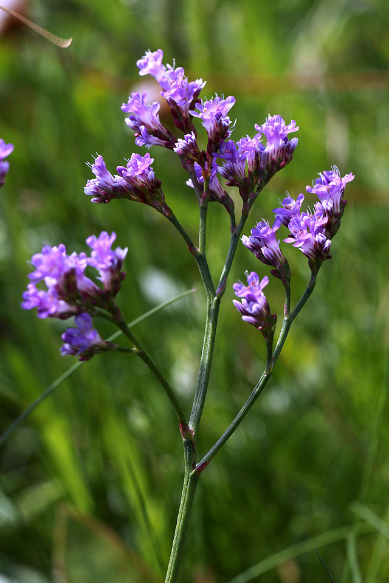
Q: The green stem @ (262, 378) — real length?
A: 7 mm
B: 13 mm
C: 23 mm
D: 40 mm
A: D
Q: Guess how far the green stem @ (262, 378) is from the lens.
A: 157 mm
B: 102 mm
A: A
